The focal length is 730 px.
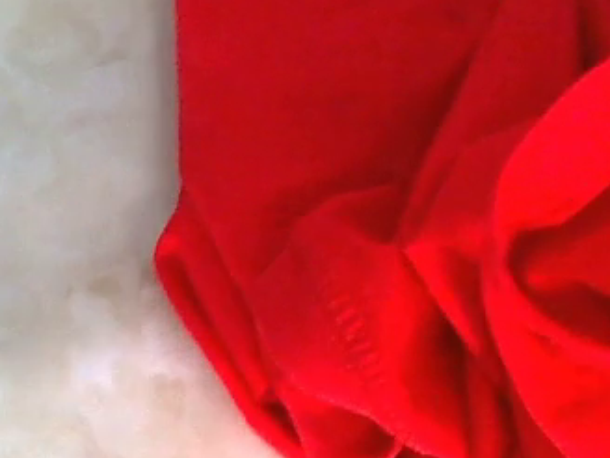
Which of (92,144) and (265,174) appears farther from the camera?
(92,144)

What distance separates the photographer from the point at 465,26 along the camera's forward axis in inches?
8.76

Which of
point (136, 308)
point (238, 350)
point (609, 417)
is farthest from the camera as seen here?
point (136, 308)

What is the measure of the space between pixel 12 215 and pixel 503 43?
15.2 centimetres

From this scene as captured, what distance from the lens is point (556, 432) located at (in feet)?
0.471

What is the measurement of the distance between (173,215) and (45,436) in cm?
7.5

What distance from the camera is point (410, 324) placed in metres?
0.166

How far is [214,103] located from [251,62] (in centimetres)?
1.6

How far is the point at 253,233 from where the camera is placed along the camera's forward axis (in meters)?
0.198

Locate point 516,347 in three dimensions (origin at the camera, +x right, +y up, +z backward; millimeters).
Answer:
(42, -23, -143)

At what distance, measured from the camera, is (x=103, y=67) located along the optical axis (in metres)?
0.241

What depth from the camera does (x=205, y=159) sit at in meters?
0.210

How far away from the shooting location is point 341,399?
0.168m

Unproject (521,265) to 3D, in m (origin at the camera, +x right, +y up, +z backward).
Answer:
(0.042, -0.007, -0.140)

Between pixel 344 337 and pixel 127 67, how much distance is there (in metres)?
0.129

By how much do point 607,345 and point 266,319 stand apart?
0.077 meters

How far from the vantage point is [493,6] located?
0.745ft

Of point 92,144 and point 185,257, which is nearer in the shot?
point 185,257

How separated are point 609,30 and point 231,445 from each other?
7.04 inches

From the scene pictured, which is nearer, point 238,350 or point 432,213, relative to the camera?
point 432,213

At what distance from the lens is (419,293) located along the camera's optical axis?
166 mm

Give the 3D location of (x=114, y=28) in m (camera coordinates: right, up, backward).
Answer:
(-0.063, 0.066, -0.246)

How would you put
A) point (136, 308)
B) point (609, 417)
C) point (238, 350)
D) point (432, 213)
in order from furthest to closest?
point (136, 308), point (238, 350), point (432, 213), point (609, 417)
